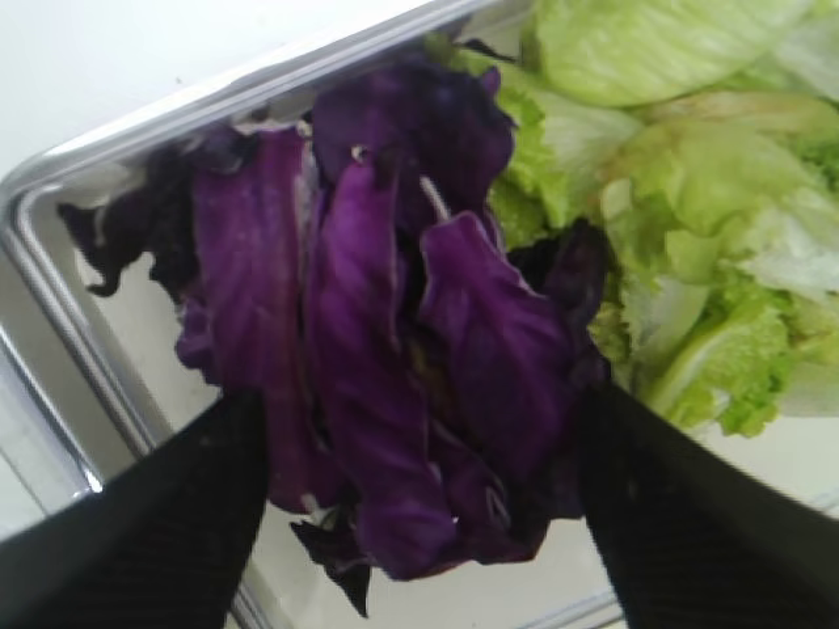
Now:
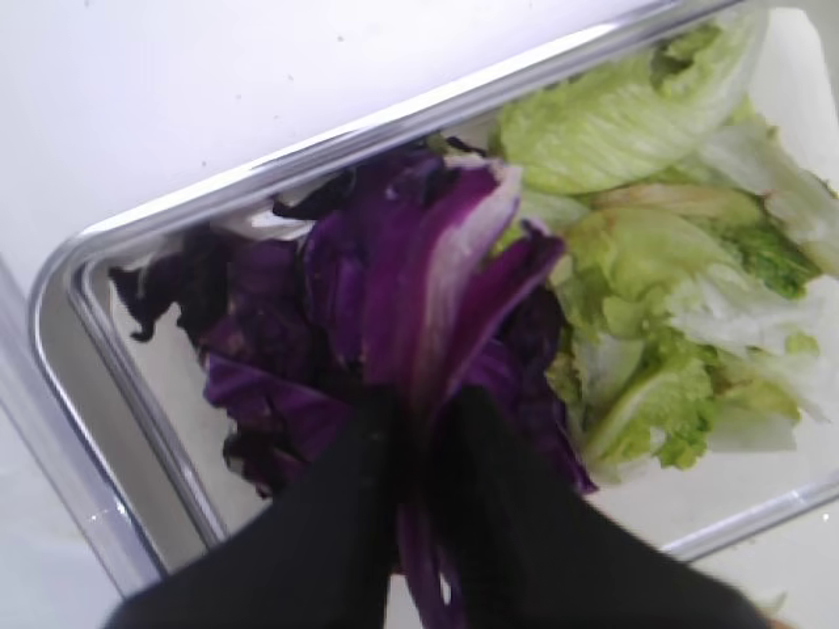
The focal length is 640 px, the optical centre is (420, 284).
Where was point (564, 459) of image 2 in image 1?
hidden
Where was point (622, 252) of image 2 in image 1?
[690, 175]
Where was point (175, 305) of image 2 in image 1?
[147, 255]
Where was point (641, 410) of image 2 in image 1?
[704, 369]
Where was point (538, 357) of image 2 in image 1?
[579, 308]
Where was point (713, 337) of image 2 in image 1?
[789, 280]
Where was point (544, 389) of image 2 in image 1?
[587, 347]
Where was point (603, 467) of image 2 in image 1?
hidden
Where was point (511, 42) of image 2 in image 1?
out of view
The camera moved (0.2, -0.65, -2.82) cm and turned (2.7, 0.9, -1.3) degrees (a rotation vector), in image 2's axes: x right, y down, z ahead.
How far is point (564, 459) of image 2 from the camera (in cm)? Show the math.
In image 1: hidden, so can't triangulate
Estimated depth ≈ 18.5 cm
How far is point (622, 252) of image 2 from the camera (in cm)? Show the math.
In image 1: (690, 175)
Lens distortion: small
Without the rotation = (690, 175) rotated by (-2.7, -0.9, 1.3) degrees = (679, 212)
Disparity in x = 679 - 622 = 57 px
Pixels from centre = 679 - 420 = 259 px
Depth = (focal length × move right - pixels from centre × move ahead) / disparity = (640 × 0.2 - 259 × (-2.82)) / 57 = (128 - (-730.38)) / 57 = 858.38 / 57 = 15.1 cm
